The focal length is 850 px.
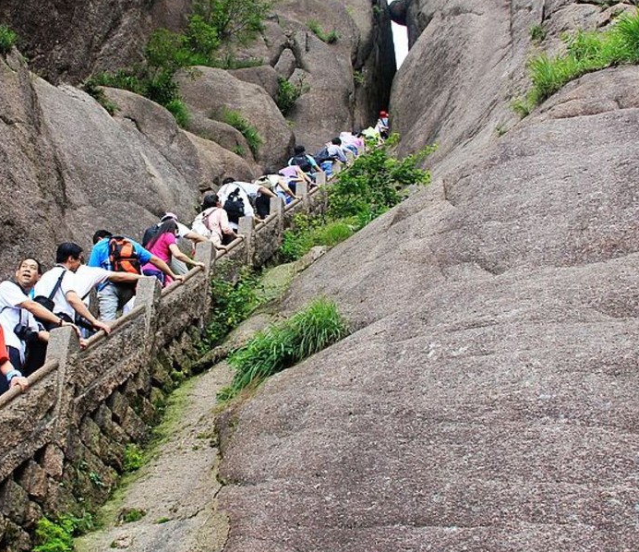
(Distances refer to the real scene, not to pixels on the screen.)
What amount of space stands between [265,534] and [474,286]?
3.33 meters

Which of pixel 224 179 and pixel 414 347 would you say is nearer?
pixel 414 347

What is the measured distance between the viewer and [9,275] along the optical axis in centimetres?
1242

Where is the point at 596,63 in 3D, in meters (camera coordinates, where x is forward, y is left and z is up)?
(12.24, -4.06, 3.13)

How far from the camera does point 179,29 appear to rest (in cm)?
2894

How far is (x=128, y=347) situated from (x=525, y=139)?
219 inches

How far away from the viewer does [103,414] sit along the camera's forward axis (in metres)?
9.46

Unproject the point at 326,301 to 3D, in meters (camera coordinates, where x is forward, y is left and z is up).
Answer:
(9.92, -0.08, -0.30)

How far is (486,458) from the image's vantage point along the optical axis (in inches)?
237

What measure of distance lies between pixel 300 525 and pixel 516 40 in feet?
46.9

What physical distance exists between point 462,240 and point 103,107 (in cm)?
1342

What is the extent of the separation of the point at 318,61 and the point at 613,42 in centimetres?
2222

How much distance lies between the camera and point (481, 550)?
17.6 ft

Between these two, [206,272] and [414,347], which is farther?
[206,272]

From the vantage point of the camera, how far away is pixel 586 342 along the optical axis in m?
6.67

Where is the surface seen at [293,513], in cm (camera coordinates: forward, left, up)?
(642, 20, -180)

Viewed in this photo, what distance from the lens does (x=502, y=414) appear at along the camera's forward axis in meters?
6.33

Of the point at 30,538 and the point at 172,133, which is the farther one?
the point at 172,133

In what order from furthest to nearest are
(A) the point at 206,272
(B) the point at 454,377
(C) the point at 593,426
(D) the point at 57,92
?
(D) the point at 57,92, (A) the point at 206,272, (B) the point at 454,377, (C) the point at 593,426

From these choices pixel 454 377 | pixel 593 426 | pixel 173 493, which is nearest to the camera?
pixel 593 426

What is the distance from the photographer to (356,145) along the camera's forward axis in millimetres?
25331

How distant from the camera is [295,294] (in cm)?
1231

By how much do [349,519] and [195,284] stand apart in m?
7.28
